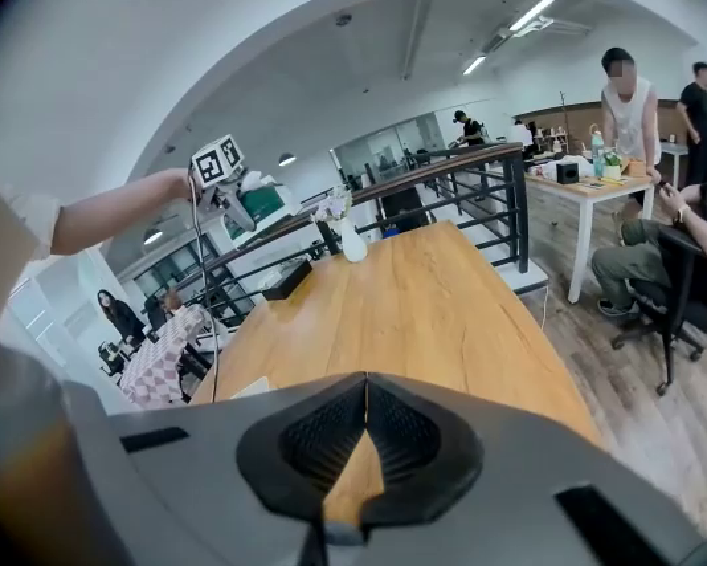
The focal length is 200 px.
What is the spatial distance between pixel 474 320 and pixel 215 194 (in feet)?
1.941

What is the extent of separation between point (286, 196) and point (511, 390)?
20.79 inches

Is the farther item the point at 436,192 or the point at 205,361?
the point at 436,192

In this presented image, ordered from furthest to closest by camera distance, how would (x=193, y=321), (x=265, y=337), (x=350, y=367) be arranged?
(x=193, y=321)
(x=265, y=337)
(x=350, y=367)

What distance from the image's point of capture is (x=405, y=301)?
0.532 meters

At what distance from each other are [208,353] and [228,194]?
112.21 inches

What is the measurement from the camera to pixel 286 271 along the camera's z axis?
37.38 inches

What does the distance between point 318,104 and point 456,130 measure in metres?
3.934

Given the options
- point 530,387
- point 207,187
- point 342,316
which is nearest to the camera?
point 530,387

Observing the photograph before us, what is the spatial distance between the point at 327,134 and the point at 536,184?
5704mm

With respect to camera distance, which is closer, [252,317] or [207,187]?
[207,187]

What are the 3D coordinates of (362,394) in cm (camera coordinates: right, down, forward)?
(0.4, 6.0, 10.0)

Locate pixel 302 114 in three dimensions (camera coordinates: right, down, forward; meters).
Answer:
(-1.422, -4.382, 4.259)

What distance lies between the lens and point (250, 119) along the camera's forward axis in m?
3.637

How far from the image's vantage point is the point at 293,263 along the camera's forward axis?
39.75 inches

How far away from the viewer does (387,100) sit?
4126 millimetres

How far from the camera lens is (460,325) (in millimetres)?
388

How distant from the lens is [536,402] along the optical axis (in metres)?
0.201

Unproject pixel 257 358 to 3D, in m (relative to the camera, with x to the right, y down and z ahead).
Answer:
(-0.311, 0.243, 0.601)

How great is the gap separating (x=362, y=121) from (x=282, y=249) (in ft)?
14.069

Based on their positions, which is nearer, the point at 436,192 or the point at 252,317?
the point at 252,317

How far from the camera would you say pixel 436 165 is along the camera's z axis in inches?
37.91

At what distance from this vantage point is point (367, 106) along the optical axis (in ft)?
14.036
